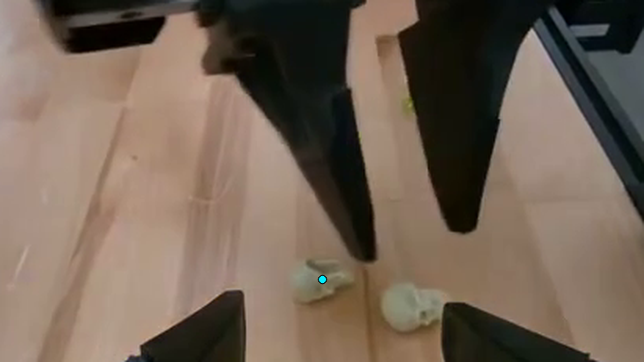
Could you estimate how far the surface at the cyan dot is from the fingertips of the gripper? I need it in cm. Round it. About 8 cm
